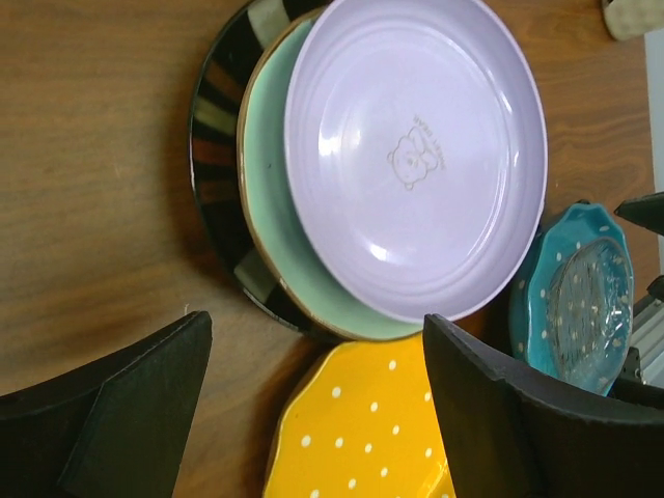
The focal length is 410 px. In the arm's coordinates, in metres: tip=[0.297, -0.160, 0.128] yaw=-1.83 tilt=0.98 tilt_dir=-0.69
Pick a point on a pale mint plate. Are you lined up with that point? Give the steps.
Pale mint plate: at (282, 243)
Going straight down, the gripper lands at: (221, 294)
Error right in the picture ~ 0.011 m
Error up in the picture ~ 0.029 m
Picture right, in the arm's axes = (cos(yaw), sin(yaw)) = (cos(-1.83), sin(-1.83)) = (-0.256, -0.967)
Picture up, in the arm's axes = (-sin(yaw), cos(yaw)) = (0.967, -0.256)
Move = error right * picture right + error up * picture up = 0.011 * (-0.256, -0.967) + 0.029 * (0.967, -0.256) = (0.025, -0.018) m
Goal = tip + move = (0.297, -0.160) + (0.025, -0.018) = (0.322, -0.178) m
Distance to move = sqrt(0.025**2 + (-0.018)**2) = 0.031 m
Lined up (within 0.02 m)? 0.031 >= 0.02, so no
